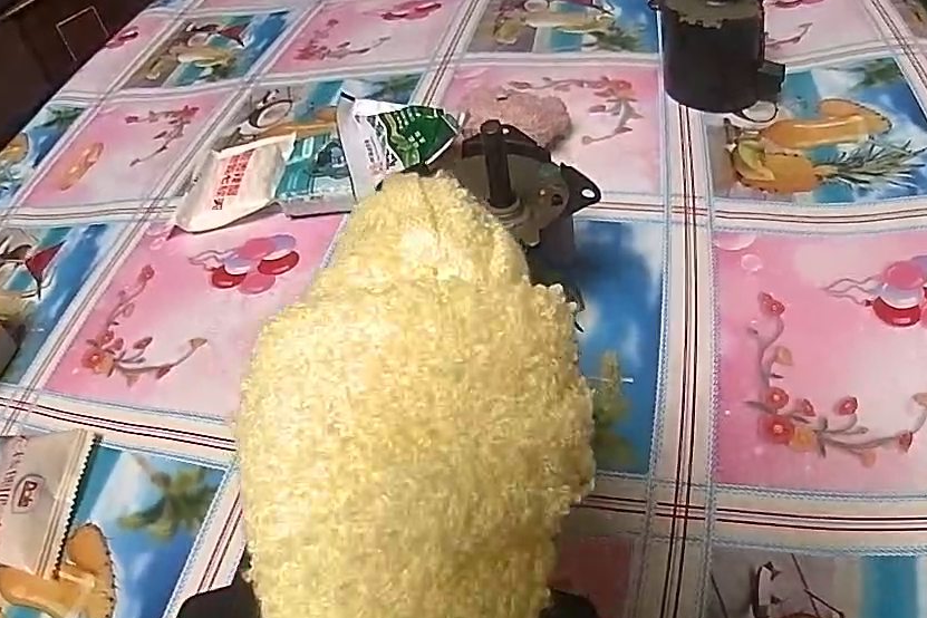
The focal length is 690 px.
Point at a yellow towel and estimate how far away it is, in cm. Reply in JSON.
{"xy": [422, 482], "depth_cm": 8.7}
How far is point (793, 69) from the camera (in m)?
0.328
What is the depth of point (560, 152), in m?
0.330
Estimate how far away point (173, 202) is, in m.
0.392
